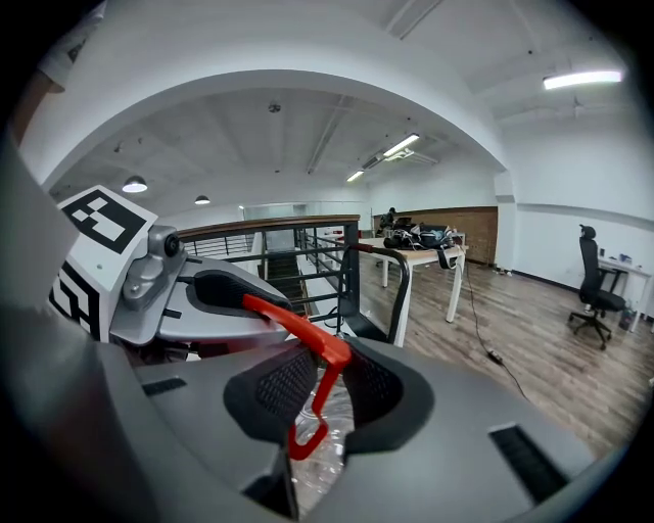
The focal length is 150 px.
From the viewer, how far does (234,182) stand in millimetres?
5456

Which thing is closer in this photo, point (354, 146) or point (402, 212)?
point (354, 146)

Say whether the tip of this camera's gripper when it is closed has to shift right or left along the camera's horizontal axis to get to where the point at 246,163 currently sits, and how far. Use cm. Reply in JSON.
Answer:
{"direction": "left", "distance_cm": 314.0}

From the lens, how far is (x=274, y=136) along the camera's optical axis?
3591 mm

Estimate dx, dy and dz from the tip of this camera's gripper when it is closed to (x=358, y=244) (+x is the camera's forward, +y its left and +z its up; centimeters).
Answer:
(66.3, -15.8, 13.1)

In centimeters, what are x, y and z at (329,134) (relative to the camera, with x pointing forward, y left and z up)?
(348.6, -3.4, 339.9)

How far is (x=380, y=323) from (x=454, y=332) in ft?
2.39

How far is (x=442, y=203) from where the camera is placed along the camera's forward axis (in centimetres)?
391.2

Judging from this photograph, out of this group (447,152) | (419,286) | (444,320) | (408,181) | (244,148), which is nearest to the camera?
(444,320)

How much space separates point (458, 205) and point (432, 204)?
894mm

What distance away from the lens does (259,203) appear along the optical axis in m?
6.16

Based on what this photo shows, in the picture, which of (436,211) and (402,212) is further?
(402,212)

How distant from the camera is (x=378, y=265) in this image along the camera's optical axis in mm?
3783

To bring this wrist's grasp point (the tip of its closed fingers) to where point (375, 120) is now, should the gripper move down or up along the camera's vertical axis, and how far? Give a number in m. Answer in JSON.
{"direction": "up", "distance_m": 3.463}

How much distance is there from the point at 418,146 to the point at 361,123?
1.94 m

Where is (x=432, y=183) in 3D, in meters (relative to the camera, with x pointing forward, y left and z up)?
(4.068, -3.332, 2.447)

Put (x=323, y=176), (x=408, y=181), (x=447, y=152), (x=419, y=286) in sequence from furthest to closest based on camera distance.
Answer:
(x=323, y=176) → (x=408, y=181) → (x=447, y=152) → (x=419, y=286)

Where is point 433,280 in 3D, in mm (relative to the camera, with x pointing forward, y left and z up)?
(2481, -1924, -375)

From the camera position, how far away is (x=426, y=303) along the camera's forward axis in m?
1.72

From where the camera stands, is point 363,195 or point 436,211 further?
point 363,195

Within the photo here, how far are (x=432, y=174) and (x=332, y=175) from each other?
424.0 cm

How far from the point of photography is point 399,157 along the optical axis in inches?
146.40

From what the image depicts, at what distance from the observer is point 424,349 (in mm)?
1015

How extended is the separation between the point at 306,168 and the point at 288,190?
125.5 cm

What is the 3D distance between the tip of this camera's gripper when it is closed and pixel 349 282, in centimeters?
124.4

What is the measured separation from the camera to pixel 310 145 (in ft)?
14.12

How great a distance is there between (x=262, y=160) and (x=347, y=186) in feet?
13.74
